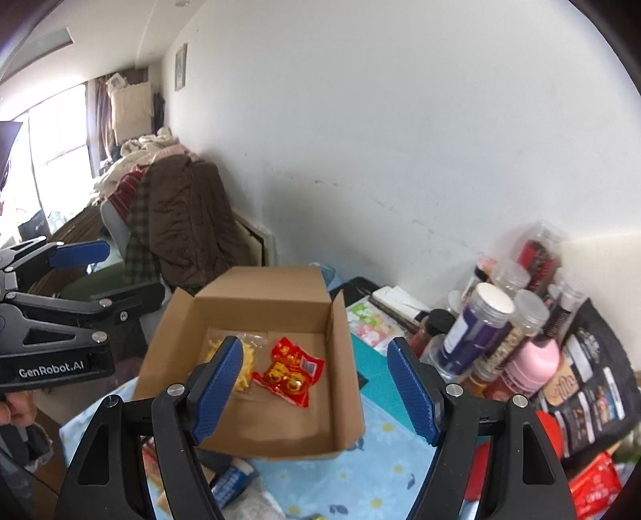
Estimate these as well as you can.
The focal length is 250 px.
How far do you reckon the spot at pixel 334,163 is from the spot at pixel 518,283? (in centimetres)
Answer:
49.1 centimetres
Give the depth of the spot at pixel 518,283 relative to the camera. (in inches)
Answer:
9.7 inches
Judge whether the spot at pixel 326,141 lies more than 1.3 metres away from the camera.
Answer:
no
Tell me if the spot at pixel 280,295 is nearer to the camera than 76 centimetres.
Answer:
yes
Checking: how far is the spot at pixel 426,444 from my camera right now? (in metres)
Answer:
0.282 metres
